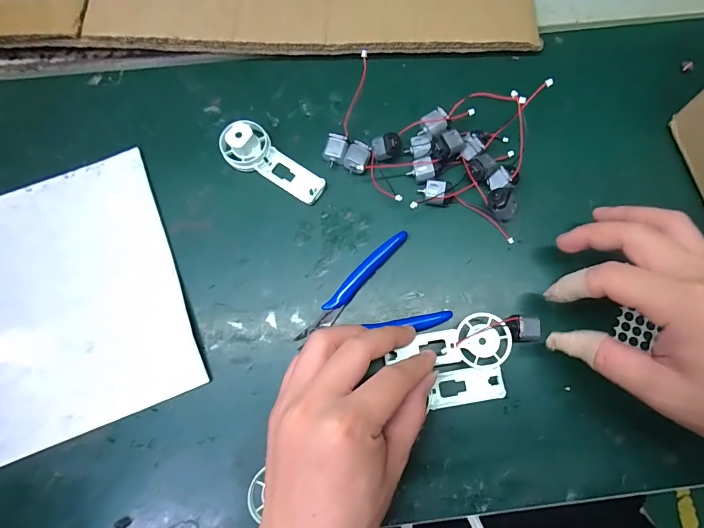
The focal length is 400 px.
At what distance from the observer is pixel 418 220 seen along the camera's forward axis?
338 millimetres

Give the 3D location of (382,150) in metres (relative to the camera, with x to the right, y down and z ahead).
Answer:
(0.027, -0.094, 0.333)

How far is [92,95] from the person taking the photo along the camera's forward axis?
0.39 metres

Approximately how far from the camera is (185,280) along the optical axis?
0.34m

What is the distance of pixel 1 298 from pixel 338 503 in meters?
0.31

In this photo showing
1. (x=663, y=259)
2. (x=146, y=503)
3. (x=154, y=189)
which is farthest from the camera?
(x=154, y=189)

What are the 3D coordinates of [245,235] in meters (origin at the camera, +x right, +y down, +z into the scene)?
(-0.087, -0.025, 0.350)

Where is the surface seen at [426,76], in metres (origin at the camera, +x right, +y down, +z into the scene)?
(0.072, -0.178, 0.373)

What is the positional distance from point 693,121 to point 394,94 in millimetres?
254

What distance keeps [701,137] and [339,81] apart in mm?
311

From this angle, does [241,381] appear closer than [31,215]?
Yes

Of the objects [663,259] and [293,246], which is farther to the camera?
[293,246]

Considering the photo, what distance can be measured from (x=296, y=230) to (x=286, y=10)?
20.1cm

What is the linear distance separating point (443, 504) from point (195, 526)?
180mm

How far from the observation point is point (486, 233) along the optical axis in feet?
1.07

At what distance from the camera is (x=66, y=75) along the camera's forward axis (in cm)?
39.2

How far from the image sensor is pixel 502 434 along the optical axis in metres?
0.29

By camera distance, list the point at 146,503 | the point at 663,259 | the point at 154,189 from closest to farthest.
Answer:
the point at 663,259 < the point at 146,503 < the point at 154,189

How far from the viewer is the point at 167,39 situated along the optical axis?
1.166 ft

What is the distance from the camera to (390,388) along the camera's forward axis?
24.1 cm

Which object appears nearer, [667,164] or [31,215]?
[667,164]

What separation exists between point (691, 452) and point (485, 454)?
15.2 centimetres

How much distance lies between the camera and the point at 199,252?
0.35 metres
